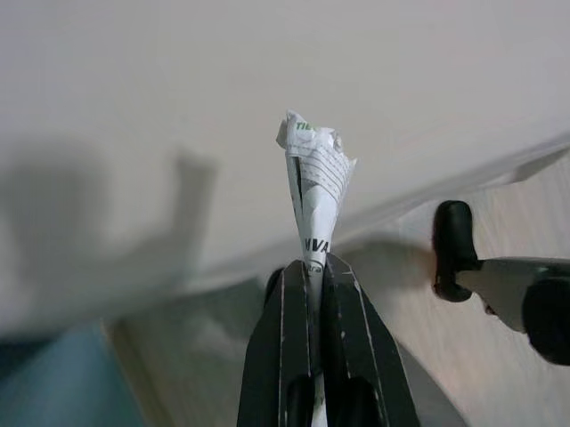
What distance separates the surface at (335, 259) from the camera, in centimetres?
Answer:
~9.6 cm
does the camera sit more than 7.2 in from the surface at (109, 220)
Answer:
yes
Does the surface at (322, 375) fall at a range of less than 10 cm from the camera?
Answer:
yes
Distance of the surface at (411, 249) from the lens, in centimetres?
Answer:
~70.5 cm
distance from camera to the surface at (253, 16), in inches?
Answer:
~8.8 in
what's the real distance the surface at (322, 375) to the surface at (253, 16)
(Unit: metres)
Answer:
~0.214 m
